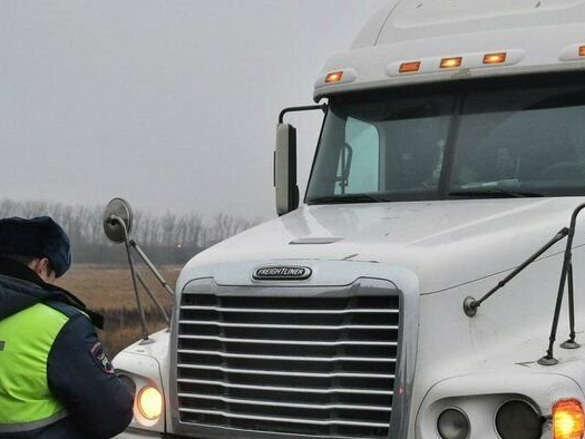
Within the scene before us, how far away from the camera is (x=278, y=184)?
5963 mm

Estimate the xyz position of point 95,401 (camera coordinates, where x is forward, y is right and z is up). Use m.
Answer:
(2.83, -0.60, -0.56)

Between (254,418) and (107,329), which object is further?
(107,329)

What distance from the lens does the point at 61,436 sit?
286cm

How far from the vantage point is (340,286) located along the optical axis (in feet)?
11.3

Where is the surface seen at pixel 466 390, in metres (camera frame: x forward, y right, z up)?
(3.17, 0.63, -0.62)

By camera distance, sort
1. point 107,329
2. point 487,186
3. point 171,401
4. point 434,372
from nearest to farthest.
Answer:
1. point 434,372
2. point 171,401
3. point 487,186
4. point 107,329

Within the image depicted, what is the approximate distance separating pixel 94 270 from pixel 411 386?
9715mm

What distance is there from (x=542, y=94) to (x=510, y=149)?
36 cm

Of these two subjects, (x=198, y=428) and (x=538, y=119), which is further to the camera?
(x=538, y=119)

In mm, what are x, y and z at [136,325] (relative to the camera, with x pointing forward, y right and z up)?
(12602, -2103, -1473)

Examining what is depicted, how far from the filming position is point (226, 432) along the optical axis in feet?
12.1

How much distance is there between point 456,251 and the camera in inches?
141

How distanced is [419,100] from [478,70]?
0.42 m

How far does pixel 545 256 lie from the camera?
386 centimetres

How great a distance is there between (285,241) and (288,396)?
811 mm

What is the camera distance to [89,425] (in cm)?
286

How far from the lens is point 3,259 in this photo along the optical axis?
2.94m

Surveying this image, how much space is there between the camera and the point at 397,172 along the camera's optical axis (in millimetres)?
4995

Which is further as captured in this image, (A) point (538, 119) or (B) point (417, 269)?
(A) point (538, 119)

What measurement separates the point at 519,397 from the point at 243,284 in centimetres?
124

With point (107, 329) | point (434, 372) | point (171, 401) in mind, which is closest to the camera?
point (434, 372)

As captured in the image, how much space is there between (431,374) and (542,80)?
84.6 inches
